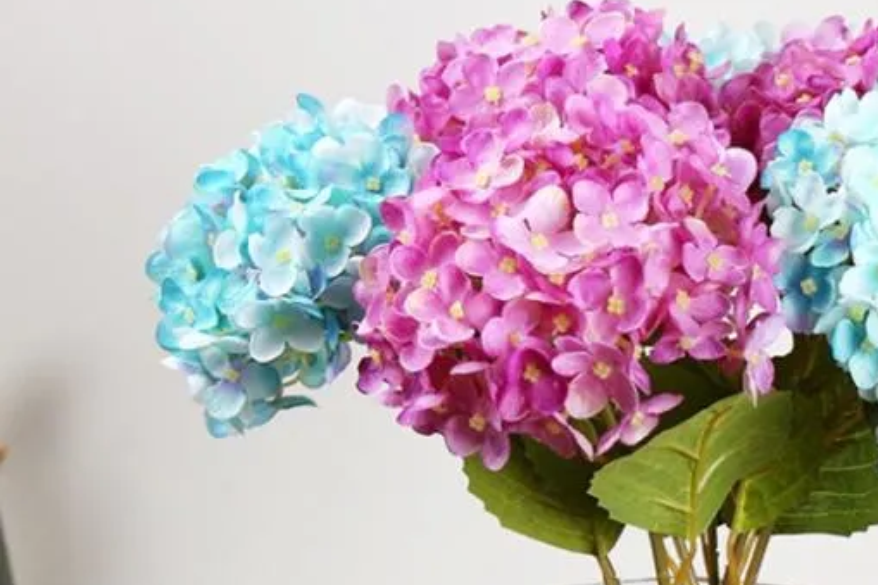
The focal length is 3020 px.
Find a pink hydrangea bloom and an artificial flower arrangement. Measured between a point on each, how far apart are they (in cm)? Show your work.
Pink hydrangea bloom: pixel (568, 239), depth ≈ 103.9 cm
Artificial flower arrangement: pixel (675, 378), depth ≈ 113.5 cm
Offset in the image plane ≈ 5.7 cm
Depth offset = 113.5 − 103.9 = 9.6 cm
Straight-line distance = √(offset in the image plane² + depth offset²) = √(5.7² + 9.6²) = 11.2 cm
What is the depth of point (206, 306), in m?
1.109
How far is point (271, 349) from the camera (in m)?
1.112
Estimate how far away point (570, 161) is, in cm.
105.4
